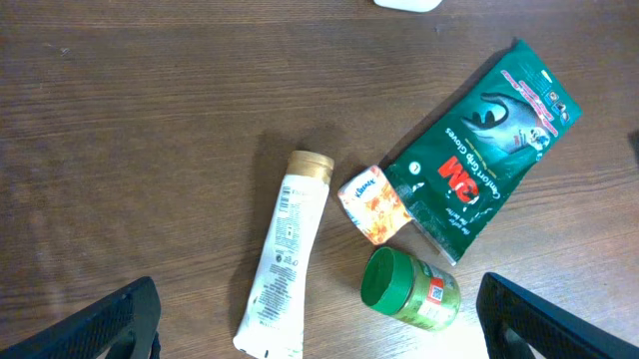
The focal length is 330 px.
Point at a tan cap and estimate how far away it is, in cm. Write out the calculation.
Pixel: (310, 164)
Edges: (288, 159), (332, 171)
Size in pixels = sqrt((332 - 288)**2 + (171 - 159)**2) = 46 px
Physical size ~ 4.6 cm
Distance = focal length * physical size / size in pixels = 330 * 4.6 / 46 = 33.0 cm
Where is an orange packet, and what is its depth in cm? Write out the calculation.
Pixel: (371, 202)
Edges: (355, 178), (392, 235)
Size in pixels = sqrt((392 - 355)**2 + (235 - 178)**2) = 68 px
Physical size ~ 7.4 cm
Distance = focal length * physical size / size in pixels = 330 * 7.4 / 68 = 35.9 cm
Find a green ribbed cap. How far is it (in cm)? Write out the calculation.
Pixel: (386, 283)
Edges: (377, 310), (397, 251)
Size in pixels = sqrt((397 - 377)**2 + (310 - 251)**2) = 62 px
Physical size ~ 6.1 cm
Distance = focal length * physical size / size in pixels = 330 * 6.1 / 62 = 32.5 cm
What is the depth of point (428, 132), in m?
0.397
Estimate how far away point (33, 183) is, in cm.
30.2
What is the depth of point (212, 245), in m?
0.336
